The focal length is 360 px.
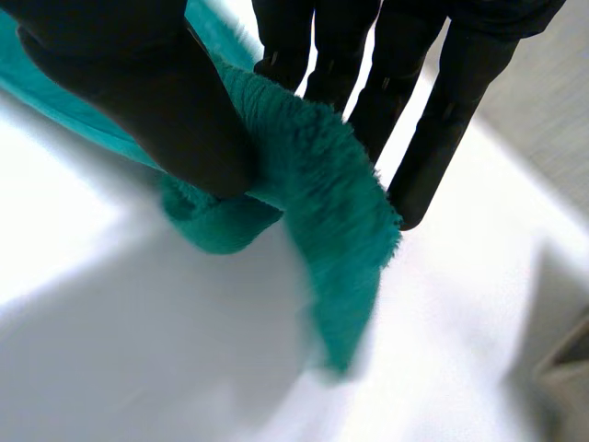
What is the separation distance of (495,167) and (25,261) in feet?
1.478

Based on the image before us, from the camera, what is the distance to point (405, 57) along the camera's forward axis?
12.9cm

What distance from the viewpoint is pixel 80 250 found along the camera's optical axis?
5.30 inches

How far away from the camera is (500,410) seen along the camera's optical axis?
0.633 ft

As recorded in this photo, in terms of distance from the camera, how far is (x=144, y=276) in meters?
0.141

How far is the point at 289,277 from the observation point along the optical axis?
17.5 centimetres

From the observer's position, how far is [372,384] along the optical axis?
0.537 ft

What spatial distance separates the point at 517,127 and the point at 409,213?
479 millimetres

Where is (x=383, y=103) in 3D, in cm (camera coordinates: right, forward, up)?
(3.5, 14.0, 4.4)

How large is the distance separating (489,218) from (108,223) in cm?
31.1

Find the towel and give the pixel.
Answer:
(322, 203)

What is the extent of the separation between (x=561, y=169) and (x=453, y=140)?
482 mm

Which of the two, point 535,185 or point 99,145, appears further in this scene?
point 535,185

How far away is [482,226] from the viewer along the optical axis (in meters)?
0.311

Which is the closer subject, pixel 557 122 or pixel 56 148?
pixel 56 148

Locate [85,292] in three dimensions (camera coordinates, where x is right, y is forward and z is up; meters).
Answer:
(-0.073, 0.127, -0.026)

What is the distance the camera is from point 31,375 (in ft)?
0.350

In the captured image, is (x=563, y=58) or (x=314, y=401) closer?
(x=314, y=401)
